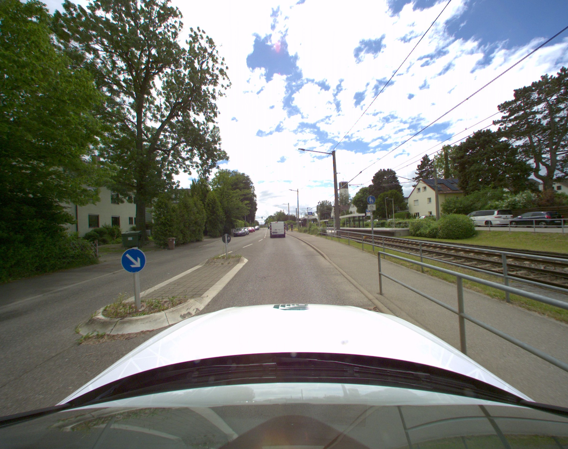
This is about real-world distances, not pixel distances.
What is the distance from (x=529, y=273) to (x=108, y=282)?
14.1 meters

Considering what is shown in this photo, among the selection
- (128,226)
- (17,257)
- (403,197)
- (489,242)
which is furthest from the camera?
(403,197)

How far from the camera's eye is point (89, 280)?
762 cm

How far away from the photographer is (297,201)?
1730 inches

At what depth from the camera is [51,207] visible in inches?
346

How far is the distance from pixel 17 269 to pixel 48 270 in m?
1.09

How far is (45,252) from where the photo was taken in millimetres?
8192

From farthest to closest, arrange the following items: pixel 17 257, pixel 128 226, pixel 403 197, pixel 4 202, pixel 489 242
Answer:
pixel 403 197, pixel 128 226, pixel 489 242, pixel 4 202, pixel 17 257

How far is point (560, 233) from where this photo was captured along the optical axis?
13.5 meters

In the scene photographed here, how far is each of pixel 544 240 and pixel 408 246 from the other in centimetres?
767

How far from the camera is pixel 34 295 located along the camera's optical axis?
5947mm

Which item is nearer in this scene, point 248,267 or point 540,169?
point 248,267

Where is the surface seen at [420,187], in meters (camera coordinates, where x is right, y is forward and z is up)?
(30.36, 48.79, 8.16)

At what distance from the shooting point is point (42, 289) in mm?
6452

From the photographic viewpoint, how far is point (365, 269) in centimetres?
675

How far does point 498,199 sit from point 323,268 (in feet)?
111

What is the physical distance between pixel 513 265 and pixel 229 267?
1071cm

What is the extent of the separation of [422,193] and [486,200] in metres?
21.3

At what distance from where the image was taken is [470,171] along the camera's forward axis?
124ft

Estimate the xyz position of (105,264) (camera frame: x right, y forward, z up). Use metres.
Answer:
(-8.80, 10.27, -1.99)

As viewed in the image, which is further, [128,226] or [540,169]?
[540,169]

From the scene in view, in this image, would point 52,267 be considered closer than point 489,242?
Yes

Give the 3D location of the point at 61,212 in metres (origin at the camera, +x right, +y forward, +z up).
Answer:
(-9.73, 9.13, 0.47)
